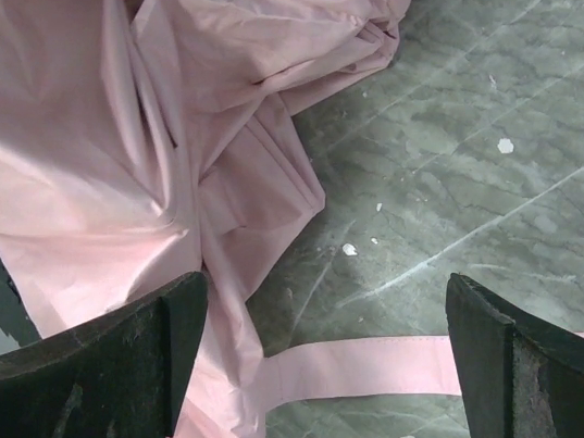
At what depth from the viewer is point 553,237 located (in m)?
0.199

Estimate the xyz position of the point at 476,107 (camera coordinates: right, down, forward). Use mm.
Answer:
(87, -53, 213)

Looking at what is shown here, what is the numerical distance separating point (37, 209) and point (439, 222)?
0.173m

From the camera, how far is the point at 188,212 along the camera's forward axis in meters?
0.197

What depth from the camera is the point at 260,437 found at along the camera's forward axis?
21.9cm

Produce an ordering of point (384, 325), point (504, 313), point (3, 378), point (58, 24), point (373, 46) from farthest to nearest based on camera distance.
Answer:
point (384, 325) → point (373, 46) → point (58, 24) → point (504, 313) → point (3, 378)

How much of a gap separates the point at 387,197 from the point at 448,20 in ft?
0.295

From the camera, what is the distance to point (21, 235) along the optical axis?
206 millimetres

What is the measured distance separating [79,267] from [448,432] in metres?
0.190

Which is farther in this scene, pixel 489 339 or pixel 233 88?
pixel 233 88

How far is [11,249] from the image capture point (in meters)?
0.216

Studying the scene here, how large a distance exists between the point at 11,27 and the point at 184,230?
95 mm

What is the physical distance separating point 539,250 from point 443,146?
6.6cm

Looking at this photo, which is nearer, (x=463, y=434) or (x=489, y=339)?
(x=489, y=339)

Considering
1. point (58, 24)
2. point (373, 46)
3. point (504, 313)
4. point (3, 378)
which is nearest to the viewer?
point (3, 378)

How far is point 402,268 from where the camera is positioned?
0.780ft

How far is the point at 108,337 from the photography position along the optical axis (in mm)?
95

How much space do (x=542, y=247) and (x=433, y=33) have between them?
11.4cm

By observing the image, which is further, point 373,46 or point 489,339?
point 373,46

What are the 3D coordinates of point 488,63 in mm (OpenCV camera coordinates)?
(91, -72, 209)

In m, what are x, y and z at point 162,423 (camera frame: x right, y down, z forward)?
(-0.031, 0.050, 0.118)

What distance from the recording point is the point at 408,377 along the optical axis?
0.239 meters

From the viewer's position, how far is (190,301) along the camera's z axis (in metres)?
0.139
